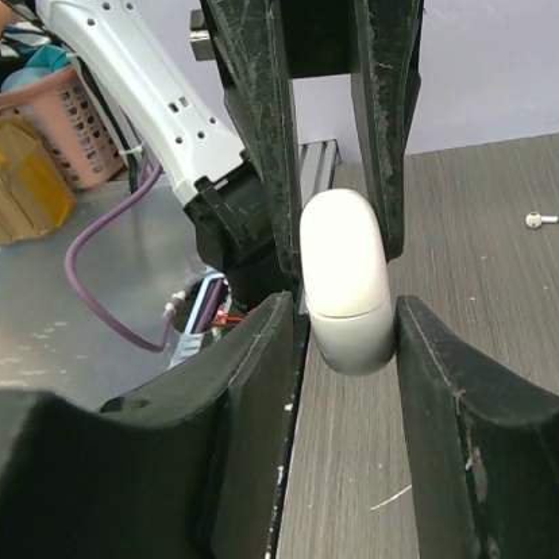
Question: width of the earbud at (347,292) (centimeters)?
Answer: 2.0 cm.

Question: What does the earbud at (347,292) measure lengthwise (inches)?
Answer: 1.8 in.

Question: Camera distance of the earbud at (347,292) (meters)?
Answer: 0.121 m.

